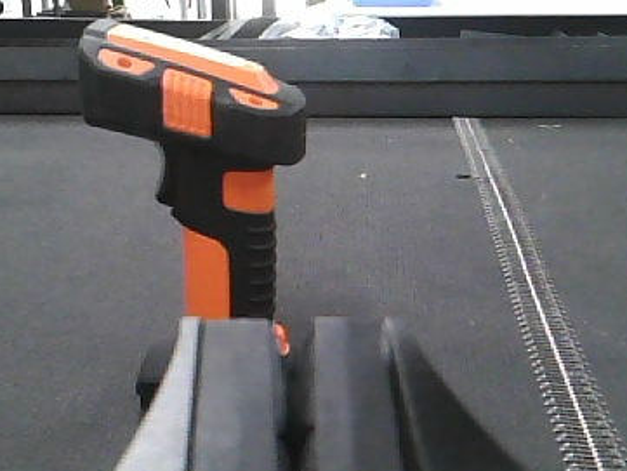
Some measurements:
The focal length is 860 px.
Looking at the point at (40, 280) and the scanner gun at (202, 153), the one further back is the point at (40, 280).
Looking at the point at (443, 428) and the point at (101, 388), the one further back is the point at (101, 388).
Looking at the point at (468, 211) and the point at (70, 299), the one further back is the point at (468, 211).
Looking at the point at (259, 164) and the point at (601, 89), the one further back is the point at (601, 89).
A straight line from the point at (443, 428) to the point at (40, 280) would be 51.7 cm long.
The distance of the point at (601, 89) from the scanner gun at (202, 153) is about 66.2 cm.
